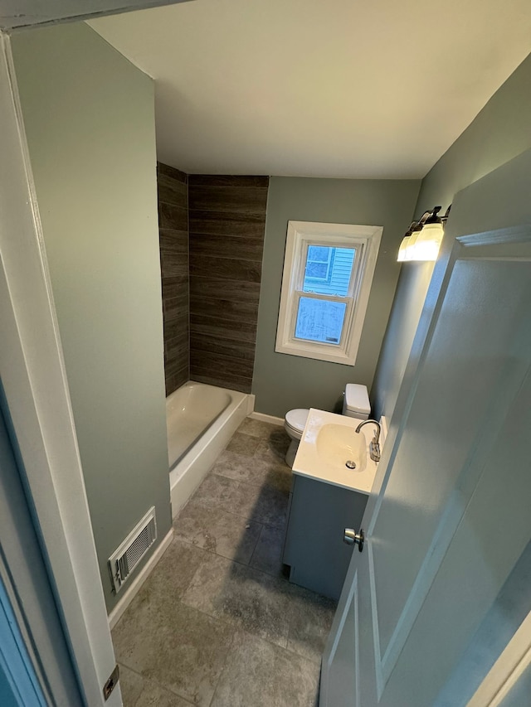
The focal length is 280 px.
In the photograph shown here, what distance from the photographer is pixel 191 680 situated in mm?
1194

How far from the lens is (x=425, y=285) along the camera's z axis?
135 centimetres

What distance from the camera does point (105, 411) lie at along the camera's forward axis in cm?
110

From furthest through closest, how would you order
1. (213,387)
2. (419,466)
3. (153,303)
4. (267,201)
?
(213,387)
(267,201)
(153,303)
(419,466)

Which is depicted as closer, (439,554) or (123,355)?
(439,554)

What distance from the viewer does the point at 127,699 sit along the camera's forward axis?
3.70ft

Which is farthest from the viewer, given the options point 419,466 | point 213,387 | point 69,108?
point 213,387

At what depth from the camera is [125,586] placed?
1.42 m

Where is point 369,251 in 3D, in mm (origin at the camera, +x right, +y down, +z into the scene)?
(866, -849, 2295)

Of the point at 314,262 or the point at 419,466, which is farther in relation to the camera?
the point at 314,262

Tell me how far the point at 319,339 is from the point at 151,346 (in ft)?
6.00

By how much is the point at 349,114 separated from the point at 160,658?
2561mm

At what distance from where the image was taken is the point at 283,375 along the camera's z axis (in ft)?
9.41

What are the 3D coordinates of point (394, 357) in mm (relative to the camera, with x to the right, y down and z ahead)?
(829, 27, 1772)

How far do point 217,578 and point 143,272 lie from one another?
1.70 metres

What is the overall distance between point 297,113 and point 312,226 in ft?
3.86

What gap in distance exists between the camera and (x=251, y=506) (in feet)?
6.77

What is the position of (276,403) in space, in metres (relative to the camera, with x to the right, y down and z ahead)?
(0.12, 0.54, 2.99)

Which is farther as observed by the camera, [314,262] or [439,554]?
[314,262]

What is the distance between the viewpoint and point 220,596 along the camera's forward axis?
1500 millimetres

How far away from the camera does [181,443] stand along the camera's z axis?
2615mm

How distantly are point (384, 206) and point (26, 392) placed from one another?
8.13 ft

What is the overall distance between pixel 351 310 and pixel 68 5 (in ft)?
8.09
